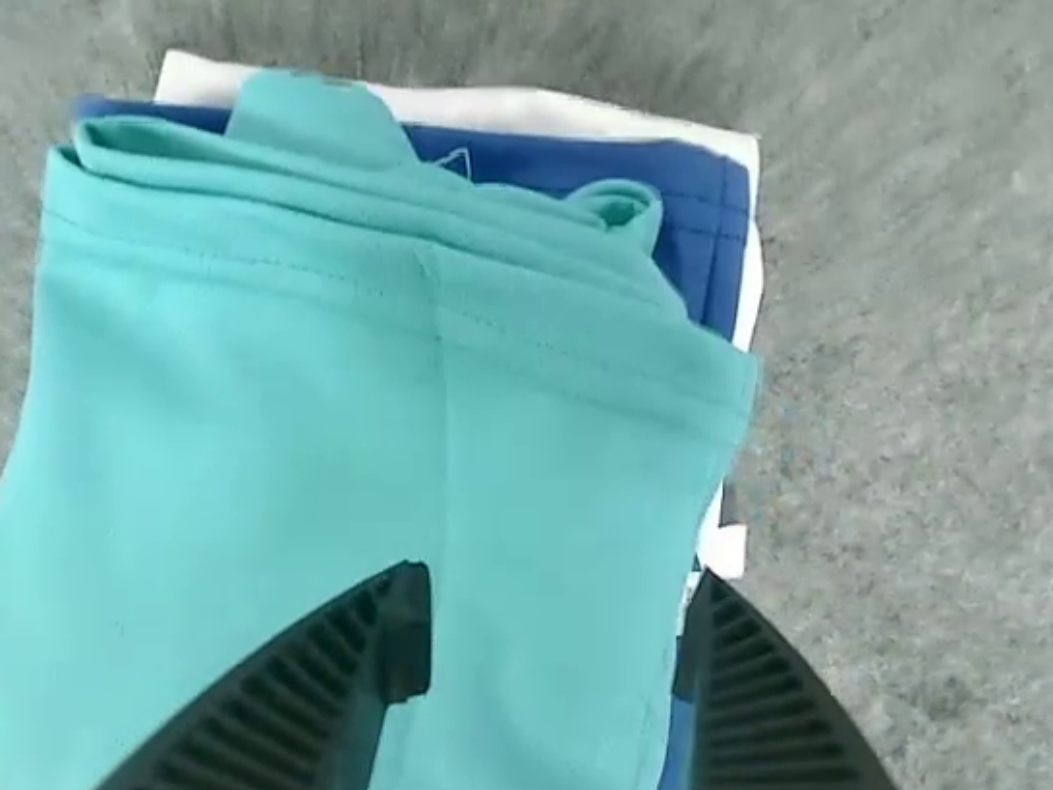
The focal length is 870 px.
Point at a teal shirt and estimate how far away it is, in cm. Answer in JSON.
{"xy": [342, 487], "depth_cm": 17.1}
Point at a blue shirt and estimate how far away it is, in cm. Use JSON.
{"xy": [708, 217], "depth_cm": 18.1}
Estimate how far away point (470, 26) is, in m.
0.220
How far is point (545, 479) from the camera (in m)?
0.168
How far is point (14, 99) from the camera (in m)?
0.218
